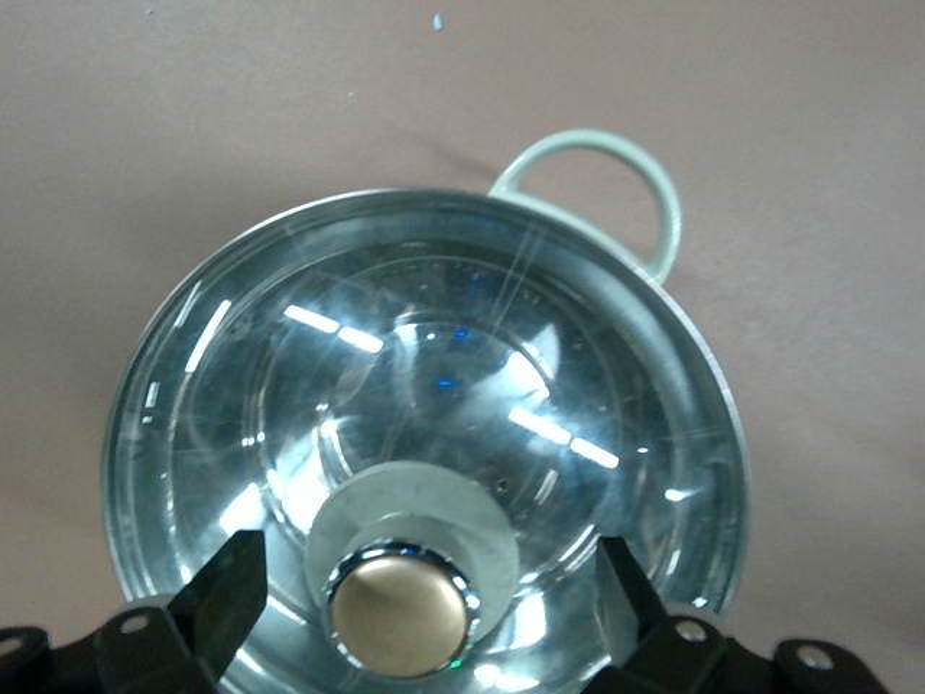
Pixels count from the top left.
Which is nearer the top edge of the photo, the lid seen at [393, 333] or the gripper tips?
the lid seen at [393, 333]
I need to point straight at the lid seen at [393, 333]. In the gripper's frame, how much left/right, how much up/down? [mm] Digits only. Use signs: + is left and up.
(28, 61)
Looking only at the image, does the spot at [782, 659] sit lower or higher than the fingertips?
lower
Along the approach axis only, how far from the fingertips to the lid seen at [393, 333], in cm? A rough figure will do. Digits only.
13
